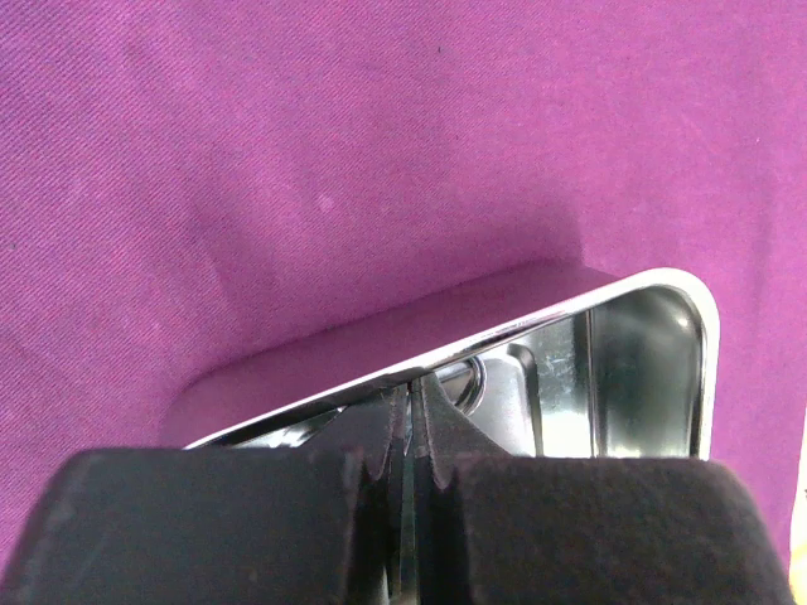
<question>How close are the fingertips to the purple cloth at (236, 177), distance-wise, in centimetres?</question>
<answer>7.2 centimeters</answer>
